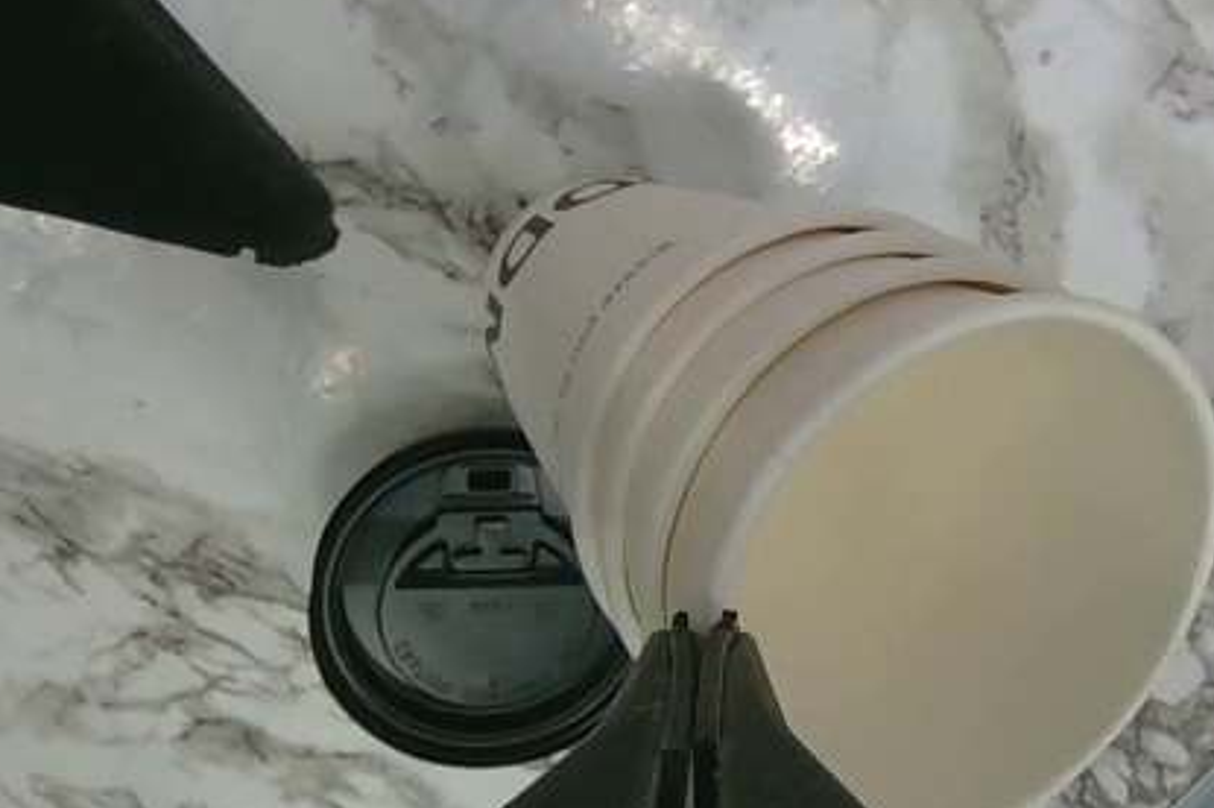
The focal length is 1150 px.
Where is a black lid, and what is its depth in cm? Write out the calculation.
Position in the image: (460, 598)
Endpoints: (384, 464), (518, 760)
Size in pixels = sqrt((518 - 384)**2 + (760 - 464)**2) = 325 px
Actual size ~ 9.0 cm
Distance = focal length * actual size / size in pixels = 1150 * 9.0 / 325 = 31.8 cm
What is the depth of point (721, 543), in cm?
13.7
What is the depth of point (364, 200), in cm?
28.6
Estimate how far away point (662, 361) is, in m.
0.164
